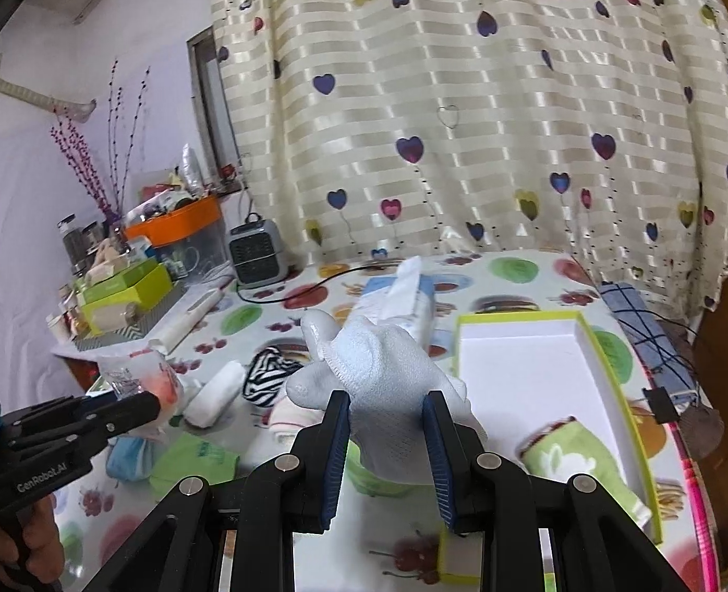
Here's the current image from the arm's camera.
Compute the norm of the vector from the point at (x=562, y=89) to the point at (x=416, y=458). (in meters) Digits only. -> 0.741
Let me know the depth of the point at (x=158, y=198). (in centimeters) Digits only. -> 72.0
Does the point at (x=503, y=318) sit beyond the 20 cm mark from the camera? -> Yes.
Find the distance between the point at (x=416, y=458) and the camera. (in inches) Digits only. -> 4.3
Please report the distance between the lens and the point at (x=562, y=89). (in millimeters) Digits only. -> 477
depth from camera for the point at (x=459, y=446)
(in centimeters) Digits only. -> 8.0
